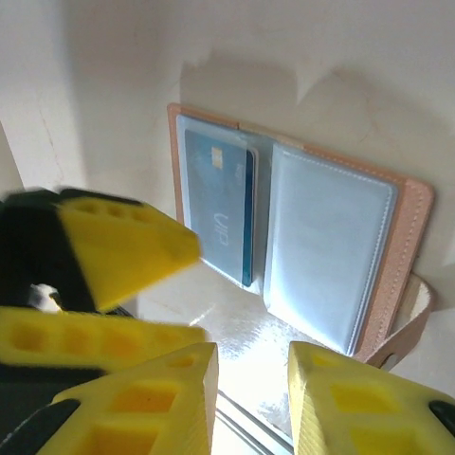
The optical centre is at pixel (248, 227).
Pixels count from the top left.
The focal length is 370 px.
Compute the offset of the dark blue credit card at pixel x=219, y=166 from the fingertips (where they meet when closed) in the camera frame, x right, y down, z forward, in cm.
(-1.7, -6.8, 11.4)
